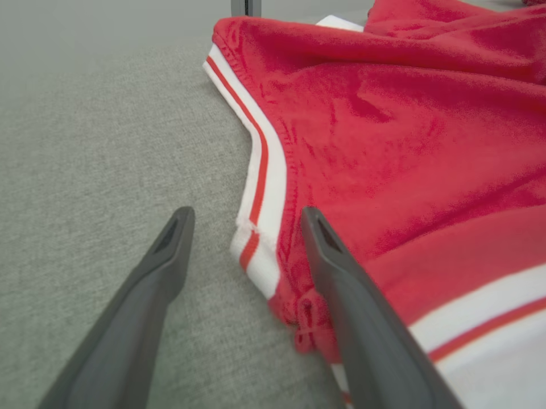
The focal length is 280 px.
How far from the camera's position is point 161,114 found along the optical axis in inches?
6.67

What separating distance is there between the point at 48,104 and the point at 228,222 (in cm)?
17.5

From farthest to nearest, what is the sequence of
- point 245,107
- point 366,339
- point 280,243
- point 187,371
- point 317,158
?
point 245,107 → point 317,158 → point 280,243 → point 187,371 → point 366,339

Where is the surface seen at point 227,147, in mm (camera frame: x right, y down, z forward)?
(-24, -31, 149)

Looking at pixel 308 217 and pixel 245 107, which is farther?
pixel 245 107

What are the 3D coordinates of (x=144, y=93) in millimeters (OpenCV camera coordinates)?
(-90, -78, 188)

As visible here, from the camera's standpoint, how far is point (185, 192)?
0.425 feet

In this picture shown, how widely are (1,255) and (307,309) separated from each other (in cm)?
12.6

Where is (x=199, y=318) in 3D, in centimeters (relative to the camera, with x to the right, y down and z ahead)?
(-2.6, 4.0, 9.7)

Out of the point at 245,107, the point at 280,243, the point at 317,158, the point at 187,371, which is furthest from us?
the point at 245,107

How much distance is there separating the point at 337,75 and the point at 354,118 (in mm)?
33

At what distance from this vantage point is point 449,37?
6.60 inches

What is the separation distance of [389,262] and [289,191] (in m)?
0.05

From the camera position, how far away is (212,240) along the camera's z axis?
11.5 cm

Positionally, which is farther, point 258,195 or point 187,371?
point 258,195

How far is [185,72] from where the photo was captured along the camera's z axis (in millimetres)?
208

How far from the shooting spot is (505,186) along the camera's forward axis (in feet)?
0.40

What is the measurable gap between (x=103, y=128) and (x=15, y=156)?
0.167ft

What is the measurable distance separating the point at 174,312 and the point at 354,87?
0.15 meters

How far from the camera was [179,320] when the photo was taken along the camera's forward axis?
0.314ft

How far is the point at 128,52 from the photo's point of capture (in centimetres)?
24.8

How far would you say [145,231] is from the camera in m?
0.12
